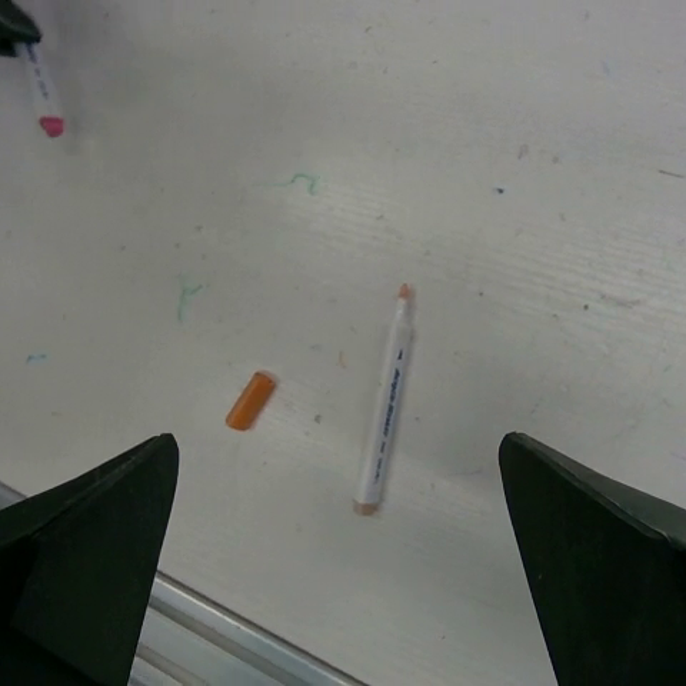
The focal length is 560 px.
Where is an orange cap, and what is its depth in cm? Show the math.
Pixel: (247, 408)
Opposite edges: (234, 428), (268, 375)
Apparent size = sqrt((268 - 234)^2 + (428 - 375)^2) = 63 px
Physical size: about 3.3 cm
Depth = focal length * physical size / apparent size = 560 * 3.3 / 63 = 29.3 cm
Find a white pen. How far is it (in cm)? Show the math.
Pixel: (378, 449)
Opposite edges: (364, 513), (411, 292)
Apparent size = sqrt((411 - 364)^2 + (513 - 292)^2) = 226 px
Physical size: about 11.1 cm
Depth = focal length * physical size / apparent size = 560 * 11.1 / 226 = 27.5 cm
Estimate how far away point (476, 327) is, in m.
0.26
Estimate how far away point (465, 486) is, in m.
0.26
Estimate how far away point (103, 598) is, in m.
0.10
